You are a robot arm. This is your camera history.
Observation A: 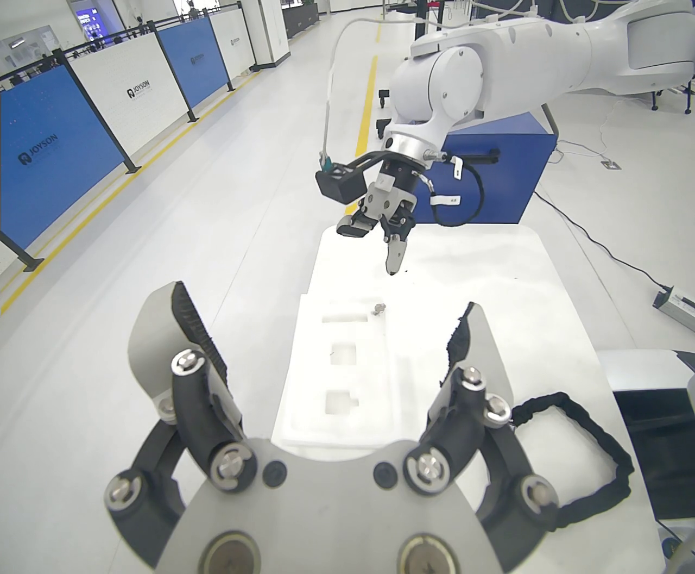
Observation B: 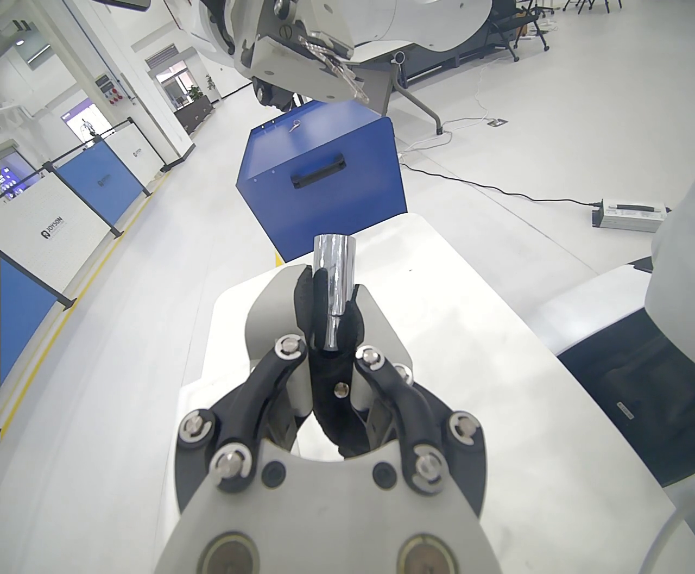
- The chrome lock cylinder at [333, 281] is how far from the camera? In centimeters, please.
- ~10.7 centimeters.
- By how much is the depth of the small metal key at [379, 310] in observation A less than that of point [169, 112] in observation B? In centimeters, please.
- 464.8 centimeters.
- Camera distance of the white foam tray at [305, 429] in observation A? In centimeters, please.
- ~41.9 centimeters.
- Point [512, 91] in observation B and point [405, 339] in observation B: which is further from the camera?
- Point [512, 91] in observation B.
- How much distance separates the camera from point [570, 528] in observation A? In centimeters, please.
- ~31.8 centimeters.
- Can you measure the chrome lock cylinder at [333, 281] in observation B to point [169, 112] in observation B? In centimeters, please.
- ~718.6 centimeters.
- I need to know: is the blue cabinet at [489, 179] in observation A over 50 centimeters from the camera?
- Yes.
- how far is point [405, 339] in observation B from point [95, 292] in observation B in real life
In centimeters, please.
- ~341.8 centimeters.
